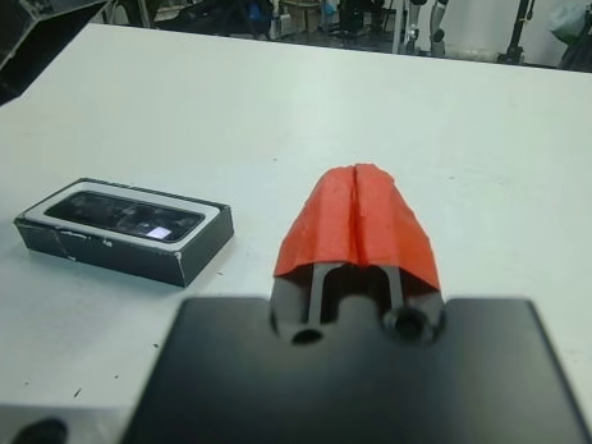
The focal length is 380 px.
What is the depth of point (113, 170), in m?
0.293
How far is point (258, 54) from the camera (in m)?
0.613
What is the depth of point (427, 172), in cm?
30.9
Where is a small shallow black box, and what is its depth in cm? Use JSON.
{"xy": [115, 227], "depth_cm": 20.1}
